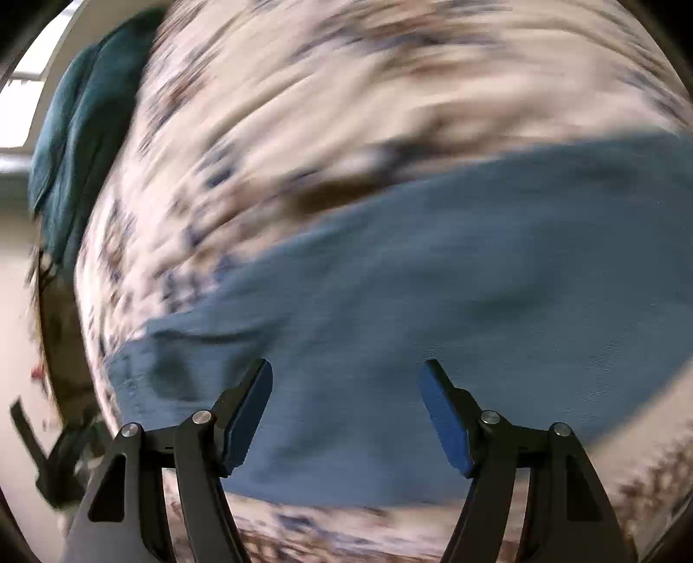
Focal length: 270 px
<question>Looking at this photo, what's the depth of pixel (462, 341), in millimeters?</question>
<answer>around 147 mm</answer>
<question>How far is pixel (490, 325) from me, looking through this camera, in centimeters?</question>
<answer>around 14.1 cm</answer>
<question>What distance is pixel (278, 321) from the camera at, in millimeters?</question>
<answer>around 191 mm</answer>
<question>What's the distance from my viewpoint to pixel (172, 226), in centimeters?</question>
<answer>around 26.2 cm</answer>
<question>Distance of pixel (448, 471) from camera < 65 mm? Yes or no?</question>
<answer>no</answer>
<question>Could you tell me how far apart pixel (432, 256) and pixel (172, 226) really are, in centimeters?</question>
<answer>around 28.7 cm</answer>
